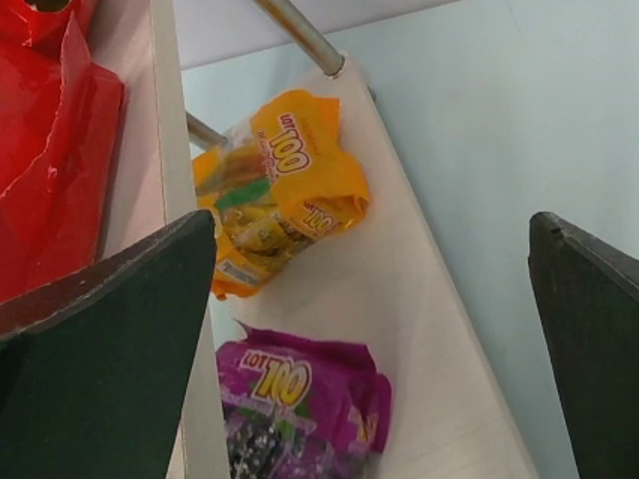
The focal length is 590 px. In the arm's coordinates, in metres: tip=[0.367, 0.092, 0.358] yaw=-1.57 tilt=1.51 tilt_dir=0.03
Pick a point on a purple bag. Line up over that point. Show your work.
Purple bag: at (305, 403)
Where the gripper would land: (631, 435)
Gap right in the image ≈ -0.185 m
Gap up in the image ≈ 0.020 m
Image right, in the arm's axes = (cos(yaw), sin(yaw)) = (cos(-1.57), sin(-1.57)) = (0.001, -1.000)
Image up, in the arm's axes = (-sin(yaw), cos(yaw)) = (1.000, 0.001)
Move = gap right × image right + gap up × image up = -0.185 × (0.001, -1.000) + 0.020 × (1.000, 0.001) = (0.020, 0.185) m
Target = tip + move = (0.367, 0.092) + (0.020, 0.185) = (0.387, 0.277) m
Length of the move = √(0.020² + 0.185²) = 0.186 m
Already lined up (within 0.02 m)? 0.186 ≥ 0.02, so no
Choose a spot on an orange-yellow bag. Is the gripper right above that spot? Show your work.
Orange-yellow bag: at (282, 189)
Where the gripper would land: (631, 435)
Gap right in the image ≈ -0.202 m
Gap up in the image ≈ 0.182 m
Image right, in the arm's axes = (cos(yaw), sin(yaw)) = (cos(-1.57), sin(-1.57)) = (0.001, -1.000)
Image up, in the arm's axes = (-sin(yaw), cos(yaw)) = (1.000, 0.001)
Move = gap right × image right + gap up × image up = -0.202 × (0.001, -1.000) + 0.182 × (1.000, 0.001) = (0.182, 0.202) m
Target = tip + move = (0.367, 0.092) + (0.182, 0.202) = (0.549, 0.294) m
Length of the move = √(0.182² + 0.202²) = 0.272 m
Lined up (within 0.02 m)? 0.272 ≥ 0.02, so no
